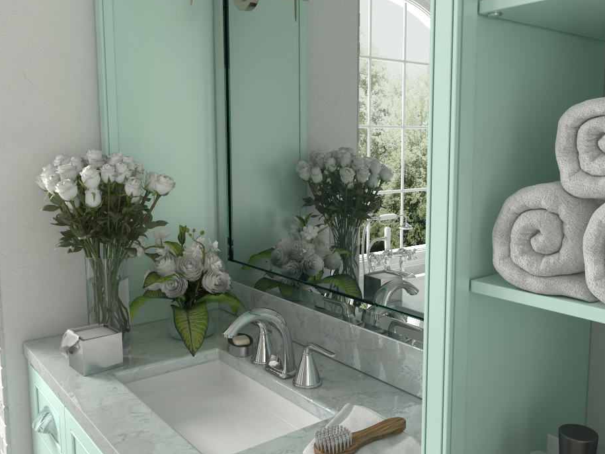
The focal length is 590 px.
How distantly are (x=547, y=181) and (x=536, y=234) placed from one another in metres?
0.24

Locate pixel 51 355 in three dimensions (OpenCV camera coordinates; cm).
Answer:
(-79, 40, 186)

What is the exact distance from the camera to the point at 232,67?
84.7 inches

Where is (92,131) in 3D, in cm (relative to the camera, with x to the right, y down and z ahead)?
(-73, -33, 205)

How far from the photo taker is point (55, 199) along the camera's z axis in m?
1.84

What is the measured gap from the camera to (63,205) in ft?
6.05

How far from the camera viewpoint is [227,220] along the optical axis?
2.26 metres

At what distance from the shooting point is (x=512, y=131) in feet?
3.05

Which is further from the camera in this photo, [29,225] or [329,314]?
[29,225]

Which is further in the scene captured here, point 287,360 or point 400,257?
point 287,360

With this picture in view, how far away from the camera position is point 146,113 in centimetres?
210

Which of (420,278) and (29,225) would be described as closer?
(420,278)

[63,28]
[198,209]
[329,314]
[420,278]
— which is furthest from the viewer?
[198,209]

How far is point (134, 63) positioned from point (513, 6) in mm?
1557

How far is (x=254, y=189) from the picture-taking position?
2.10m

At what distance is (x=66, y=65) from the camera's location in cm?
197

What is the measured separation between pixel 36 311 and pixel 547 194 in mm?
1768

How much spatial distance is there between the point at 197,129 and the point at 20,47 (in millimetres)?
642

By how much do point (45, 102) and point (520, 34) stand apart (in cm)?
158

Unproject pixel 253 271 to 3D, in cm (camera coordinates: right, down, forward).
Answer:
(-18, 16, 213)

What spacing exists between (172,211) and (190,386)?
0.66 m

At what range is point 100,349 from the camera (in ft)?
5.65

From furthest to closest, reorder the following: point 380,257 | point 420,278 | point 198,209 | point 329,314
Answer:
point 198,209 > point 329,314 > point 380,257 > point 420,278
